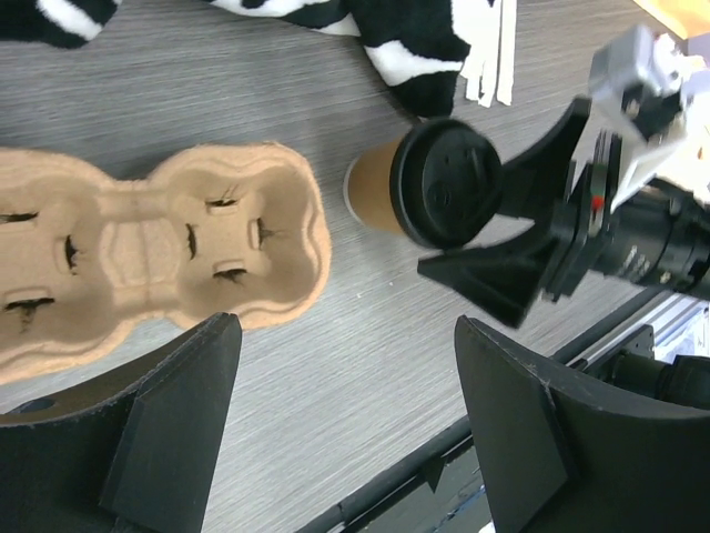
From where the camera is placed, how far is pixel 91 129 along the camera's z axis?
25.8 cm

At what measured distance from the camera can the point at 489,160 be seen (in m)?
0.29

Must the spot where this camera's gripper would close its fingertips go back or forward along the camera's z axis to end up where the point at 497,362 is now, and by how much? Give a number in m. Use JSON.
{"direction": "back", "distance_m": 0.044}

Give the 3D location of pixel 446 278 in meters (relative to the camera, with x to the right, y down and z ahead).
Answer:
(0.063, 0.006, 0.302)

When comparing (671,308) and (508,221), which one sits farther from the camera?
(671,308)

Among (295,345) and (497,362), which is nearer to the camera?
(497,362)

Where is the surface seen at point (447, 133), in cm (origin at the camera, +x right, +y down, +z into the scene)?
(5.7, -8.4, 26.9)

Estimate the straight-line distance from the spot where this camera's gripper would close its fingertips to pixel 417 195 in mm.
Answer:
141

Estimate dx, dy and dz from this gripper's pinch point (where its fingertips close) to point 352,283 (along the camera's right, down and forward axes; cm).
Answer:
(0.0, -0.6, 21.9)

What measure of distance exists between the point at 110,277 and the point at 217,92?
15.1 cm

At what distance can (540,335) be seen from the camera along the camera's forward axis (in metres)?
0.52

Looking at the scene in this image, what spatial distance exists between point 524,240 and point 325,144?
174mm

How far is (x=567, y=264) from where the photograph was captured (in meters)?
0.23

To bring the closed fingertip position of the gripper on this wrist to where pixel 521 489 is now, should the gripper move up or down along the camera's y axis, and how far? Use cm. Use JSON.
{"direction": "down", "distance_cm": 2.8}

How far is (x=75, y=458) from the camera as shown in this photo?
0.197 feet

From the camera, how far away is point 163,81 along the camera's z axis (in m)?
0.28

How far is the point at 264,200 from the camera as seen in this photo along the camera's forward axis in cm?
28.4

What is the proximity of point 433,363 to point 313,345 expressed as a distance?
0.14m

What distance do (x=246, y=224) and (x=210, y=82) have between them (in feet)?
0.33

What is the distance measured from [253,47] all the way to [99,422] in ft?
0.98

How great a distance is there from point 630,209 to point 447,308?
0.21m

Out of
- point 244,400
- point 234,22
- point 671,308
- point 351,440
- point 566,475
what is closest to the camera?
point 566,475

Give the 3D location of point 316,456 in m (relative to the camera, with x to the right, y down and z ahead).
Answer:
(-0.034, 0.160, 0.371)

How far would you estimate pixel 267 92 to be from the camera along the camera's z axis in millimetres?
312

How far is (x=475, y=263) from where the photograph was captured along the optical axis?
0.27m

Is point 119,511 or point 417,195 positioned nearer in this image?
point 119,511

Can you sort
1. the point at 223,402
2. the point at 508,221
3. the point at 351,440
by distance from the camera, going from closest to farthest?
the point at 223,402
the point at 351,440
the point at 508,221
